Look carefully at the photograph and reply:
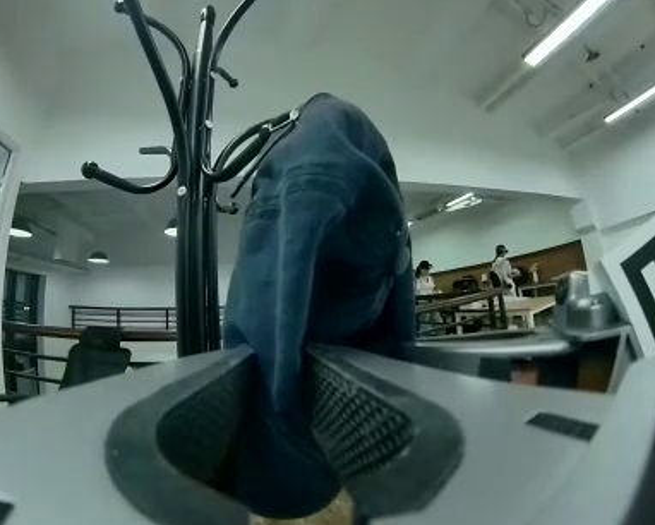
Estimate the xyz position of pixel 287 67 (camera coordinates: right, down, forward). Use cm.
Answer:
(-32.7, -187.5, 204.4)

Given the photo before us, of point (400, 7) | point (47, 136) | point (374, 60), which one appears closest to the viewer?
point (47, 136)

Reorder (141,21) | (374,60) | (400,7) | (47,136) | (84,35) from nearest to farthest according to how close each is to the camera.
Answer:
1. (141,21)
2. (84,35)
3. (47,136)
4. (400,7)
5. (374,60)

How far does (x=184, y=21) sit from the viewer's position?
129.1 cm

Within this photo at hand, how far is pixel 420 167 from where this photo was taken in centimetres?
258.0

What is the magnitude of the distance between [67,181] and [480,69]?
14.644 ft

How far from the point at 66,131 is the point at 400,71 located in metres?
3.421

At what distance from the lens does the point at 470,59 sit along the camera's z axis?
231.4 centimetres

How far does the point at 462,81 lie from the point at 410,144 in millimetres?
1258

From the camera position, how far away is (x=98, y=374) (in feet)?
3.791

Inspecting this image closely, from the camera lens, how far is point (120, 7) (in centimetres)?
19.8

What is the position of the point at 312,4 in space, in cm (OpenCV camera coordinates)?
(-1.8, -216.6, 155.2)

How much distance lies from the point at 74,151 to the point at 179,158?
2290mm

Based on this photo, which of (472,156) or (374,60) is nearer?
(374,60)

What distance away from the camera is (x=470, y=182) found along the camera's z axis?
2.883m

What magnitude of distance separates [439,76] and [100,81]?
11.976 feet

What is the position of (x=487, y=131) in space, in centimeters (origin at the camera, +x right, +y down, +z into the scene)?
(226.5, -167.4, 308.0)

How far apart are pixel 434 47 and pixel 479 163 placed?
1.499 m

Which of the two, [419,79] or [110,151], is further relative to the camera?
[419,79]

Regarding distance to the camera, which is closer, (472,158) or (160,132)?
(160,132)

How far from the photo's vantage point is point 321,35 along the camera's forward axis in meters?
1.851

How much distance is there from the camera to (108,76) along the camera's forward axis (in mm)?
1396

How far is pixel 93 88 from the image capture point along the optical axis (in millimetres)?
1387
